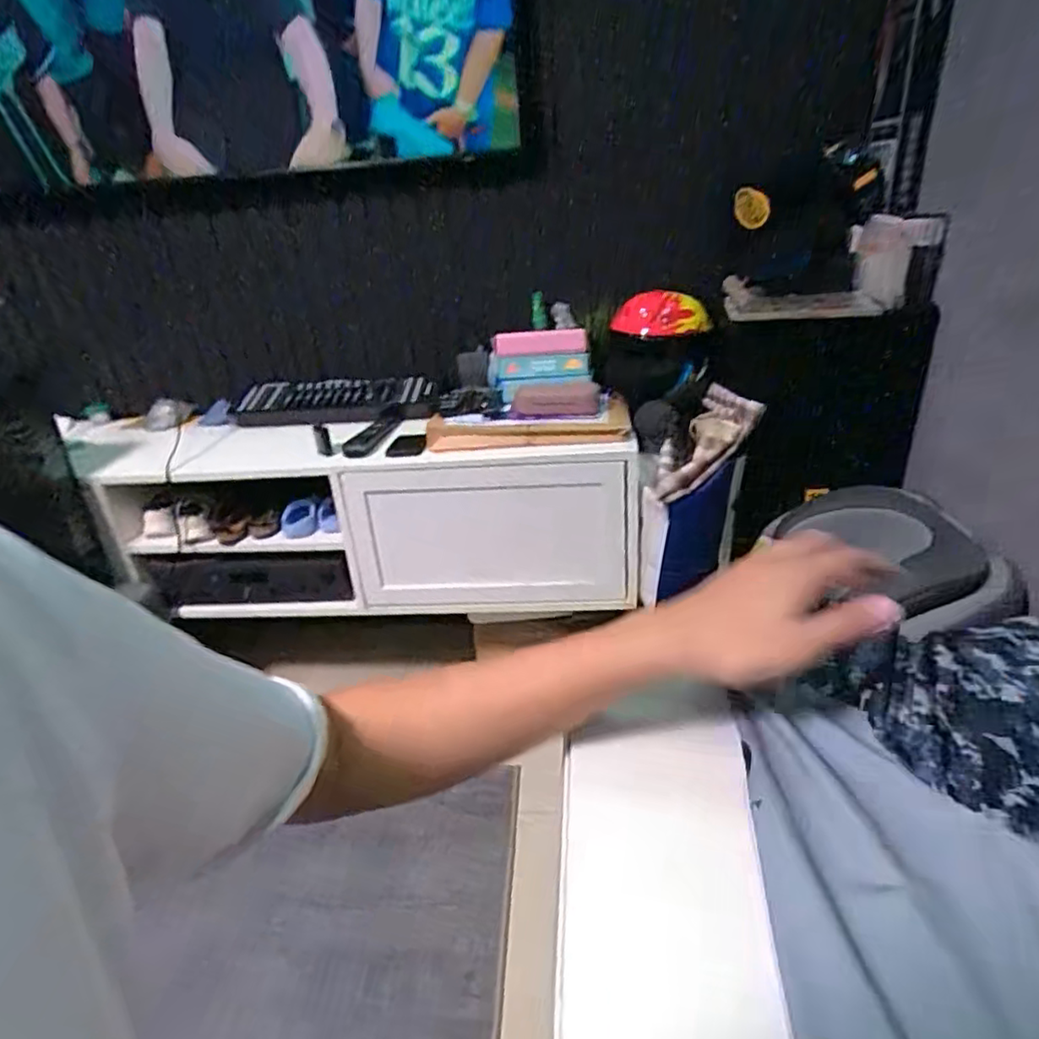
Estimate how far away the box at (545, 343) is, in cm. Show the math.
Endpoints: (491, 345), (587, 340)
Real span ~ 18.9 cm
Span in pixels = sqrt((587 - 491)**2 + (345 - 340)**2) = 96 px
Focal length ~ 640 px
Distance from the camera = focal length * real span / span in pixels = 640 * 18.9 / 96 = 126.0 cm
